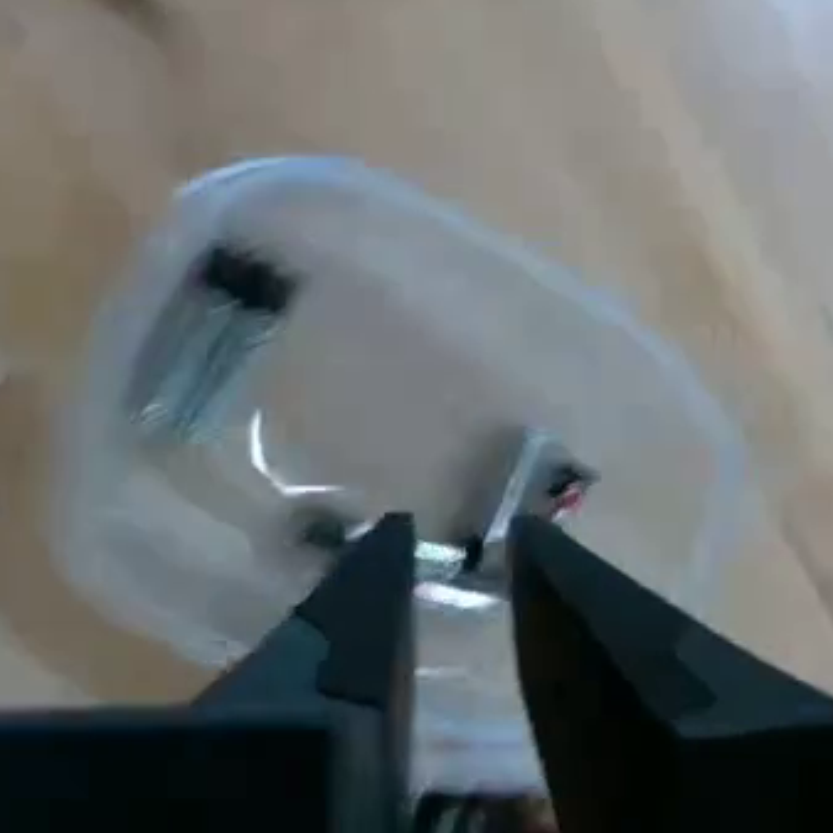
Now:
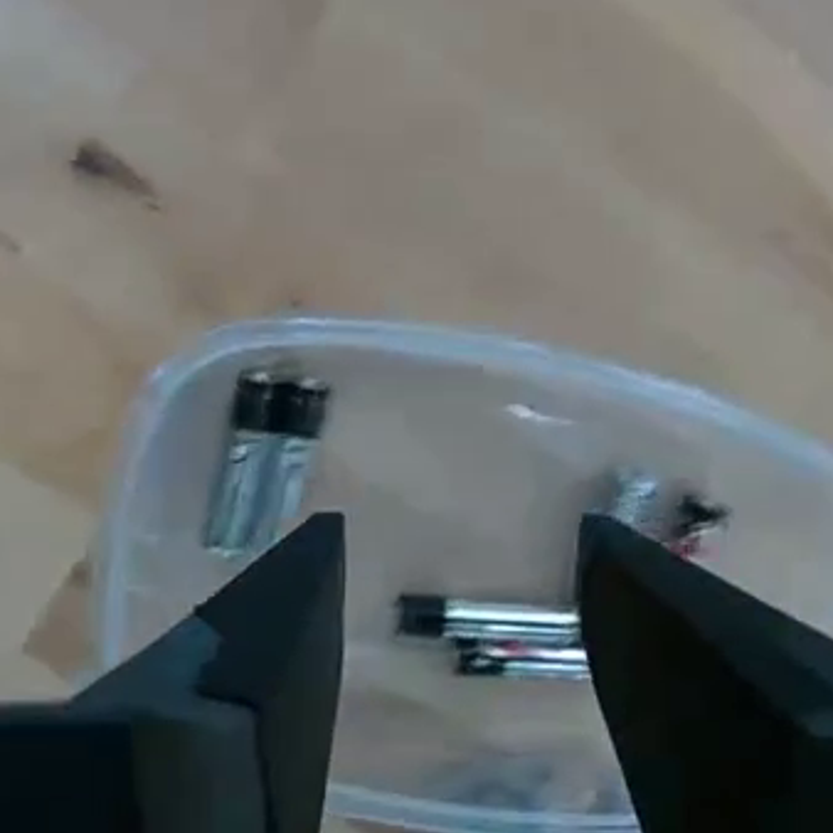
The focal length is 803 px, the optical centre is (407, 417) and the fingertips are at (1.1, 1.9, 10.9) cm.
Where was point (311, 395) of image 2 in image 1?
[281, 284]
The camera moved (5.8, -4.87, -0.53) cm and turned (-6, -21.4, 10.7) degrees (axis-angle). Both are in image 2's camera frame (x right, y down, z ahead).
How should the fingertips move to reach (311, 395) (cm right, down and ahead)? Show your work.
Match in image 1: (281, 284)
Lens distortion: small
Without the rotation = (281, 284) rotated by (6, 21.4, -10.7) degrees = (552, 192)
Parallax in x = 552 − 311 = 241 px
Pixels from centre = 552 − 407 = 145 px
Depth = (focal length × move right − pixels from centre × move ahead) ÷ parallax = (803 × 5.8 − 145 × (-0.53)) ÷ 241 = (4657.4 − (-76.85)) ÷ 241 = 4734.25 ÷ 241 = 19.6 cm
Right of the camera = (x − centre x) × depth ÷ focal length = (311 − 407) × 19.6 ÷ 803 = -2.3 cm
Down from the camera = (y − centre y) × depth ÷ focal length = (395 − 417) × 19.6 ÷ 803 = -0.5 cm
Offset = (right, down, depth) − fingertips = (-2.3, -0.5, 19.6) − (1.1, 1.9, 10.9) = (-3.4, -2.4, 8.7) cm
Would closing now pinch that exact spot? no
